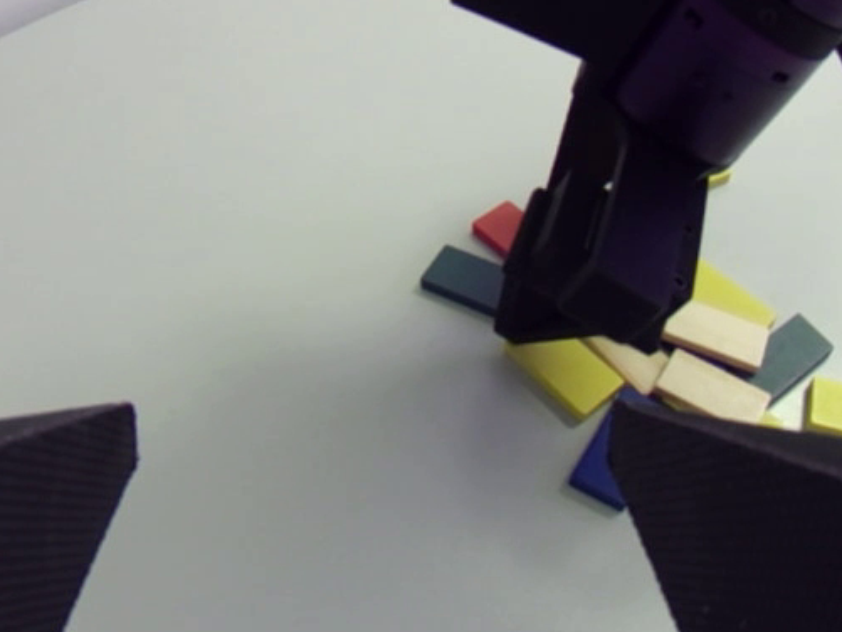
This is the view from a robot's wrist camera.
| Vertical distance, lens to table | 235 mm |
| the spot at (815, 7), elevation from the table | 150 mm |
